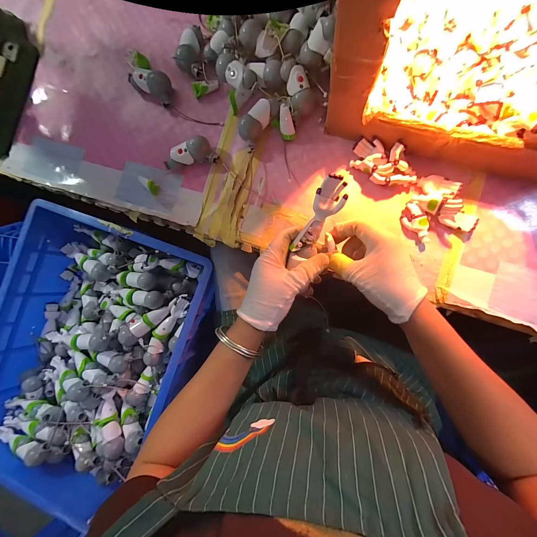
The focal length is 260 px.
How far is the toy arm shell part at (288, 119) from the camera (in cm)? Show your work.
Edge pixels: (282, 103), (289, 141)
Physical size: about 5.7 cm
Apparent size = sqrt((289 - 282)^2 + (141 - 103)^2) = 39 px
Distance = focal length * physical size / apparent size = 260 * 5.7 / 39 = 38.0 cm
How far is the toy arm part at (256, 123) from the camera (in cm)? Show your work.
Edge pixels: (269, 102), (241, 139)
Physical size: about 7.0 cm
Apparent size = sqrt((269 - 241)^2 + (139 - 102)^2) = 46 px
Distance = focal length * physical size / apparent size = 260 * 7.0 / 46 = 39.6 cm
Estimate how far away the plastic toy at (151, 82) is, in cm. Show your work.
Edge pixels: (129, 62), (172, 99)
Physical size: about 9.4 cm
Apparent size = sqrt((172 - 129)^2 + (99 - 62)^2) = 57 px
Distance = focal length * physical size / apparent size = 260 * 9.4 / 57 = 42.9 cm
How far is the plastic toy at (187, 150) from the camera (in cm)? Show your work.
Edge pixels: (164, 165), (217, 154)
Physical size: about 8.5 cm
Apparent size = sqrt((217 - 164)^2 + (165 - 154)^2) = 54 px
Distance = focal length * physical size / apparent size = 260 * 8.5 / 54 = 40.9 cm
